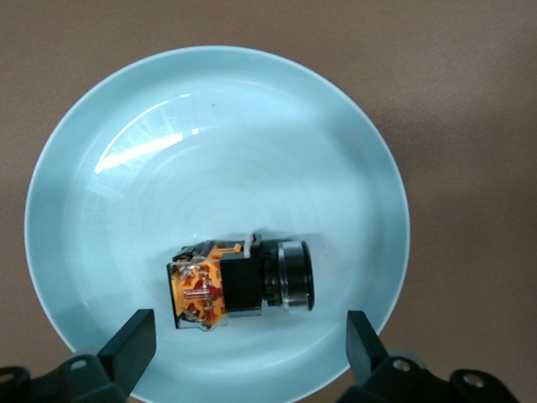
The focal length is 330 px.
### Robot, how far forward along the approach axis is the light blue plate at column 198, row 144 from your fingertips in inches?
0.3

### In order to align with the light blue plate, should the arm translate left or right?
left

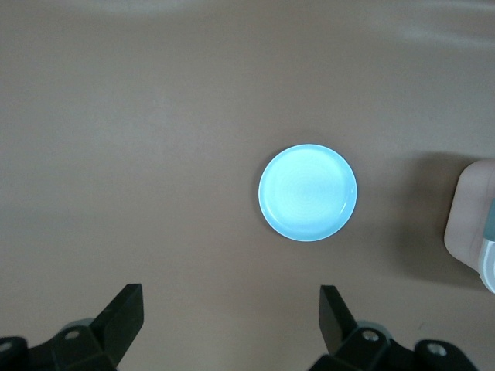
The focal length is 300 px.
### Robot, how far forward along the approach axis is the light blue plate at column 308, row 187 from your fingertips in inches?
16.5

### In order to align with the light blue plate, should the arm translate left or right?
right

